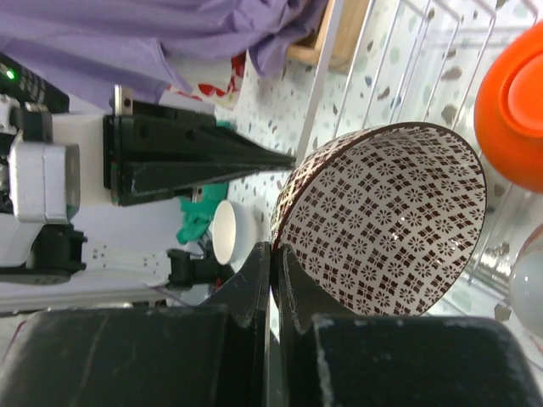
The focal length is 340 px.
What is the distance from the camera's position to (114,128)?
21.5cm

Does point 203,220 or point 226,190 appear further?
point 203,220

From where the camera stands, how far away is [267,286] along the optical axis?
0.096 m

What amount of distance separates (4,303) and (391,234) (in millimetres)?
926

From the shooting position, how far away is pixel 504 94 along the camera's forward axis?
186 millimetres

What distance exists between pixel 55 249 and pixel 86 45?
0.950 ft

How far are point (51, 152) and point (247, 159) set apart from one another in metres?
0.123

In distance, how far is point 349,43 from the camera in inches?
16.13

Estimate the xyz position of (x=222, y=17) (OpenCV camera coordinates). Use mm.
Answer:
(-83, -285, 493)

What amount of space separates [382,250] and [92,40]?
42.9cm

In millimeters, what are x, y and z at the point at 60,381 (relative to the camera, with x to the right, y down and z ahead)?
(-20, 16, 30)

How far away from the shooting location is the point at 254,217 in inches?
25.93

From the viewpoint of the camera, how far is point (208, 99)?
1.955ft

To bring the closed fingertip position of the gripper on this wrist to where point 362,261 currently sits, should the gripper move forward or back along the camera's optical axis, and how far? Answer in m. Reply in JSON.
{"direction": "forward", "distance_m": 0.048}

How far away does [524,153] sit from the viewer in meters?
0.184

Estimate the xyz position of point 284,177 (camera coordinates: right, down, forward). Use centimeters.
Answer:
(1.1, -5.3, 56.5)

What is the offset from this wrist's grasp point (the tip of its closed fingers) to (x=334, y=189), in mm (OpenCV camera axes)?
(31, -28, 28)

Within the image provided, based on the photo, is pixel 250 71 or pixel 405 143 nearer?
pixel 405 143

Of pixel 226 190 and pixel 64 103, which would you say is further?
pixel 226 190

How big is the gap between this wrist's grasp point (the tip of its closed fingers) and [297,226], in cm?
2.7

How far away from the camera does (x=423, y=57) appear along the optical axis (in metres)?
0.336

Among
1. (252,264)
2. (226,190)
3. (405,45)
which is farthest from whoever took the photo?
(226,190)

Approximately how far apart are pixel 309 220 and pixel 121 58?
38.3 cm

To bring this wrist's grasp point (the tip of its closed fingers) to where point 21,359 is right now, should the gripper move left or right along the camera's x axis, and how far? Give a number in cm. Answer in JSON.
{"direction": "left", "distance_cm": 2.3}

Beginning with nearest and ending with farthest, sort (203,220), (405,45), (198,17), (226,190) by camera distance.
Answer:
(405,45) < (198,17) < (226,190) < (203,220)

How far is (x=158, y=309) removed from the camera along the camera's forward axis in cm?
3.4

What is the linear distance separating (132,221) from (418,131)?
957 mm
